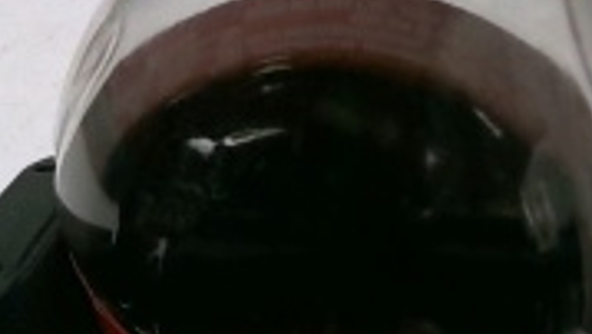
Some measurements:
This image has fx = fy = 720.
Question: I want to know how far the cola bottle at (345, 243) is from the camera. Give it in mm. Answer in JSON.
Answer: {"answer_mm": 67}

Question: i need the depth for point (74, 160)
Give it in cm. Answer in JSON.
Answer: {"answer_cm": 7.9}

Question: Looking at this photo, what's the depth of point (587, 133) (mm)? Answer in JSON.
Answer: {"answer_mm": 72}

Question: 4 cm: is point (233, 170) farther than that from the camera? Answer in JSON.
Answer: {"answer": true}

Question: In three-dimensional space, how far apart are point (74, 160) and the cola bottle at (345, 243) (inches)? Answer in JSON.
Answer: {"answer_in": 1.3}

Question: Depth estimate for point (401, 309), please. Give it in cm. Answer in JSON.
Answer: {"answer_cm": 6.7}

